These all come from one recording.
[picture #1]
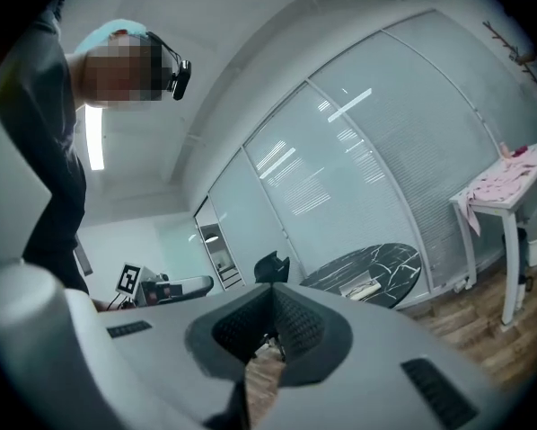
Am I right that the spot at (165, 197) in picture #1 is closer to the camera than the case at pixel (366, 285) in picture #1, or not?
Nope.
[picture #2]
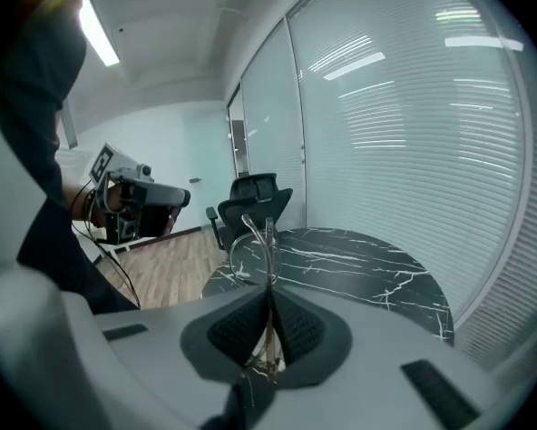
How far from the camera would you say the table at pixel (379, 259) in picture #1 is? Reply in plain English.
Estimated at 0.66 metres.
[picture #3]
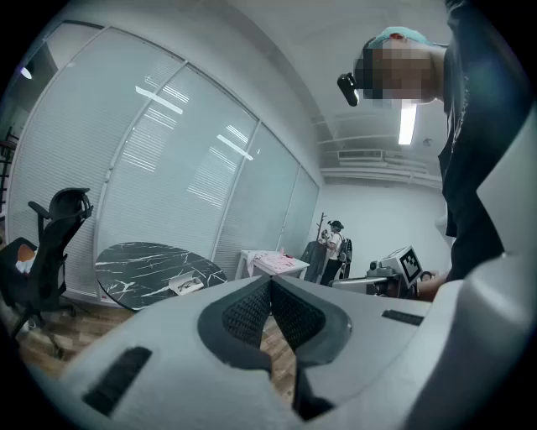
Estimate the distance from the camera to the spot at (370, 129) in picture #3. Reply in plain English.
1.79 metres or so.
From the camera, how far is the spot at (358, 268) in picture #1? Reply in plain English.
The camera is 0.71 metres from the spot at (358, 268) in picture #1.
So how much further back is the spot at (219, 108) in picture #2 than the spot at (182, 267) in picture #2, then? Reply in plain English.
Estimated 0.80 metres.
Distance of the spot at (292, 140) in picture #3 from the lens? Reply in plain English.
Close to 1.93 metres.
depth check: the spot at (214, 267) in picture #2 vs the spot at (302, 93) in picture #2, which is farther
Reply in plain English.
The spot at (214, 267) in picture #2 is further.
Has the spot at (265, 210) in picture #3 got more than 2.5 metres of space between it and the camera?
Nope.
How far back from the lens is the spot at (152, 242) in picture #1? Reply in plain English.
Around 2.02 metres.
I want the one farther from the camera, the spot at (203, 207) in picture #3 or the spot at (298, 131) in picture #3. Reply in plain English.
The spot at (298, 131) in picture #3 sits farther back.
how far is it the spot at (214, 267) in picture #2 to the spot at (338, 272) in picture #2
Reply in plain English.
Somewhere around 1.35 metres.
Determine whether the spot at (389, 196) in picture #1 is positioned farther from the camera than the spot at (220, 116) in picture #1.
Nope.
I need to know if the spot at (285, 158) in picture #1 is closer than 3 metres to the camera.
Yep.
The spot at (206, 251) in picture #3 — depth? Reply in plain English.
1.20 metres.
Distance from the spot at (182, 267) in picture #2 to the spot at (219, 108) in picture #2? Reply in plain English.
roughly 2.82 metres
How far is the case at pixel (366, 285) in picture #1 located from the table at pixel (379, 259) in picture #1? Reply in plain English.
I'd say 0.28 metres.
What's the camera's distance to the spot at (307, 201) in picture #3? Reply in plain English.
It's roughly 2.52 metres from the lens.
